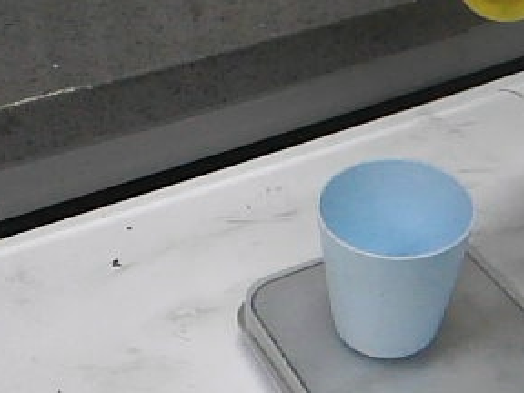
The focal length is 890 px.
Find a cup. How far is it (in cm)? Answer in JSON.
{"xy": [395, 217], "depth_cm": 46.1}
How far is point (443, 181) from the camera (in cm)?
43.8
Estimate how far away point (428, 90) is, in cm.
70.6
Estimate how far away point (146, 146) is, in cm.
60.5
